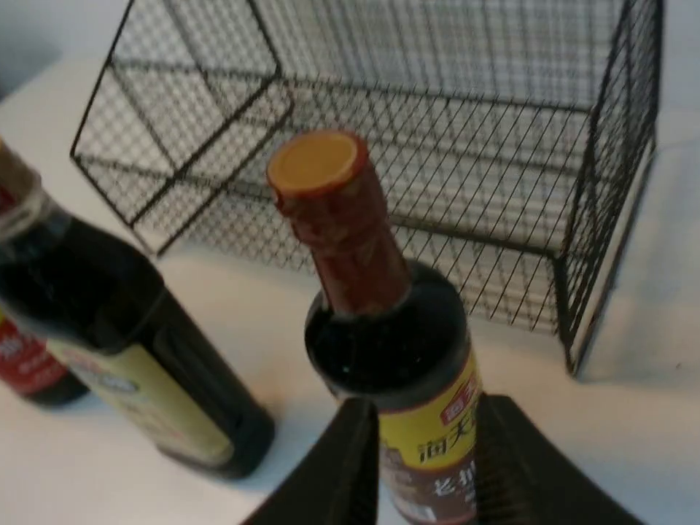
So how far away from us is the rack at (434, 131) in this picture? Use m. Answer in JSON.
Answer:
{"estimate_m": 0.588}
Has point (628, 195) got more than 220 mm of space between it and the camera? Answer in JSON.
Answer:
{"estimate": true}
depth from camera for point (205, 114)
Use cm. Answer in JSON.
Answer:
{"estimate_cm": 70.4}
